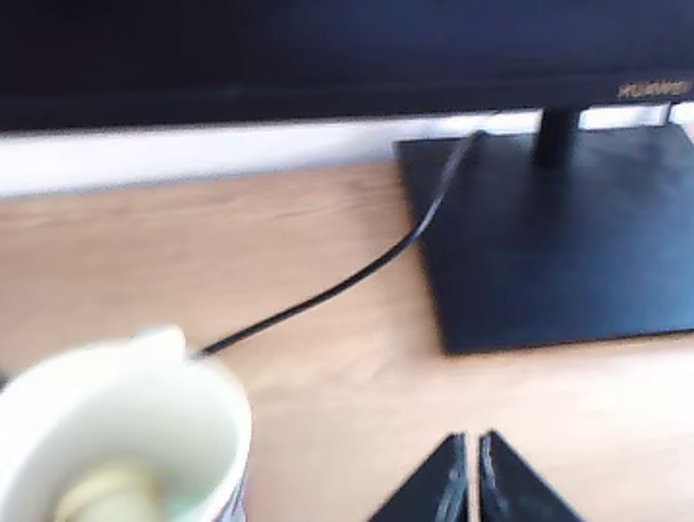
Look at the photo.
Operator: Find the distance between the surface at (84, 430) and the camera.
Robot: Around 26.3 centimeters.
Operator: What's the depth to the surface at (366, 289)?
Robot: Around 37.4 centimeters.
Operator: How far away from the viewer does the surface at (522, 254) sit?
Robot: Around 38.5 centimeters.
